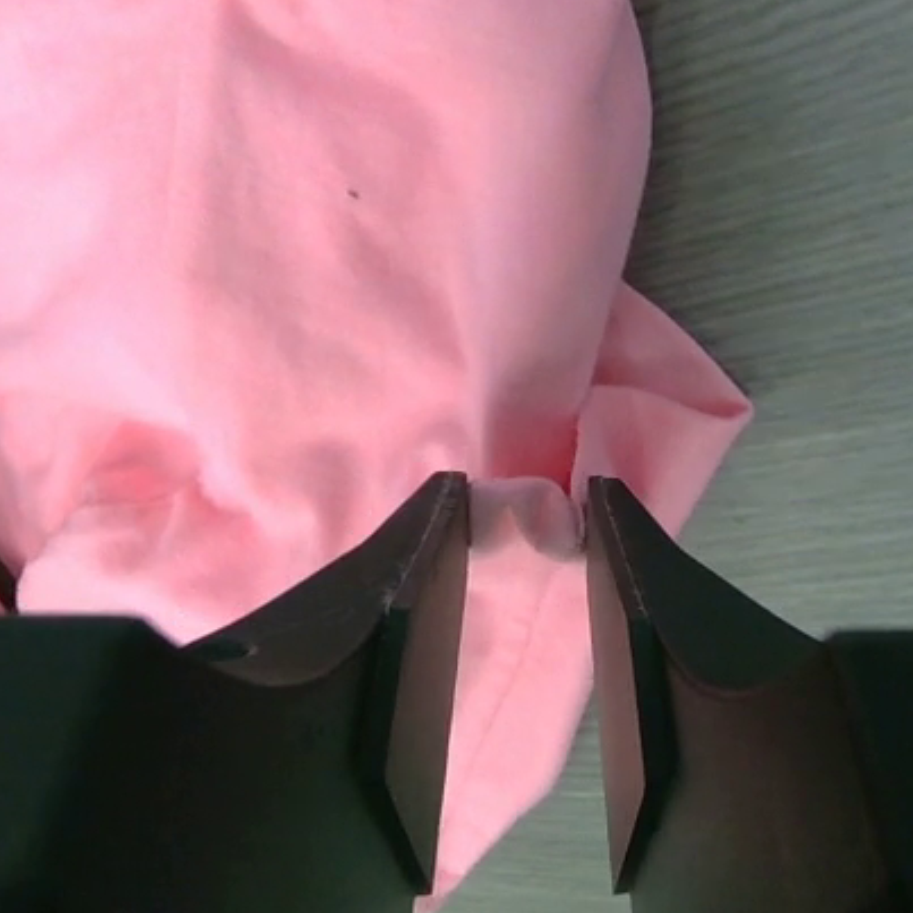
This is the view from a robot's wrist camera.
Is the gripper going to be short of the pink cloth located at <263, 189> even after moving 27 millimetres in the direction it points? yes
I need to center on the pink cloth located at <263, 189>. Shift left or right? Left, judging by the image.
